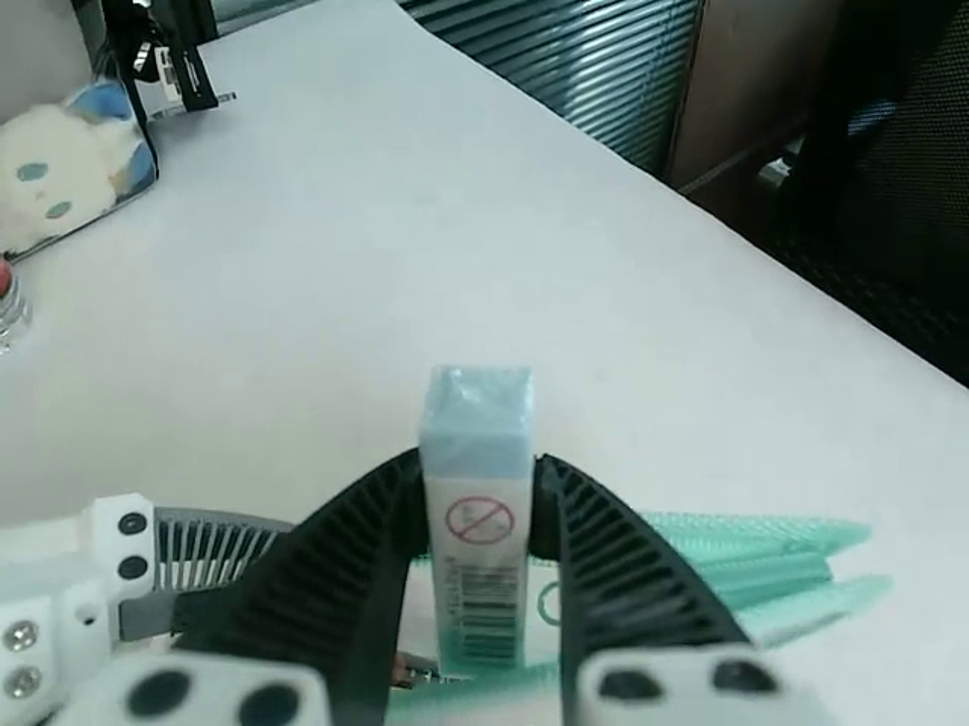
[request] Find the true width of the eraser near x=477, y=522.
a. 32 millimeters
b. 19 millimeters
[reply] b
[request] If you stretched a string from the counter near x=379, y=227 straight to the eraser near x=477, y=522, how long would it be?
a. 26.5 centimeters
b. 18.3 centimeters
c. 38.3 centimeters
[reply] c
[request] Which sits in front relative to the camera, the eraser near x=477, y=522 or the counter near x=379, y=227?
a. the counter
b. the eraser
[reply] b
